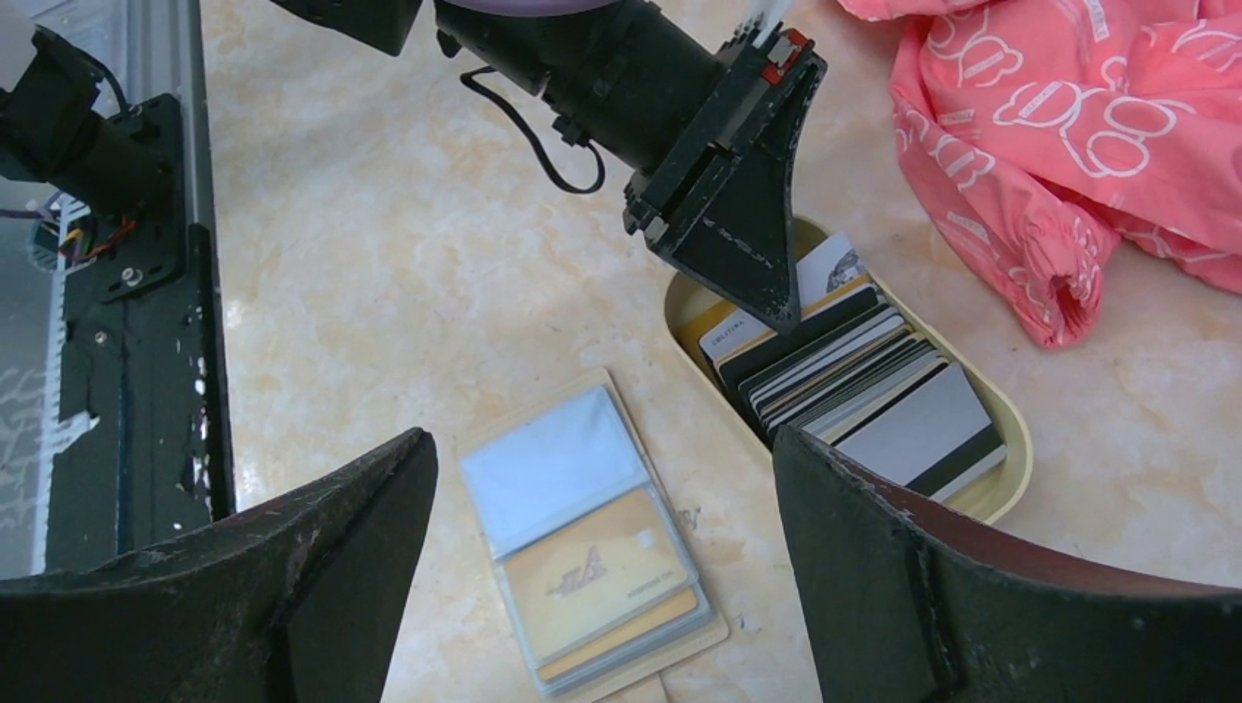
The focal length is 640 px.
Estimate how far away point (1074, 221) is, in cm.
28.0
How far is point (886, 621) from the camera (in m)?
0.089
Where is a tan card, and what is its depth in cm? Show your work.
Pixel: (601, 570)
Edges: (517, 616), (669, 534)
Size in the image = √((669 − 517)² + (616 − 534)²) = 173 px
Physical size ≈ 8.8 cm
Distance from the camera = focal length × physical size / size in the image = 640 × 8.8 / 173 = 32.6 cm
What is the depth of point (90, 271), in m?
0.491
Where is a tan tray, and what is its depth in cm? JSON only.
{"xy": [993, 491], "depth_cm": 29.5}
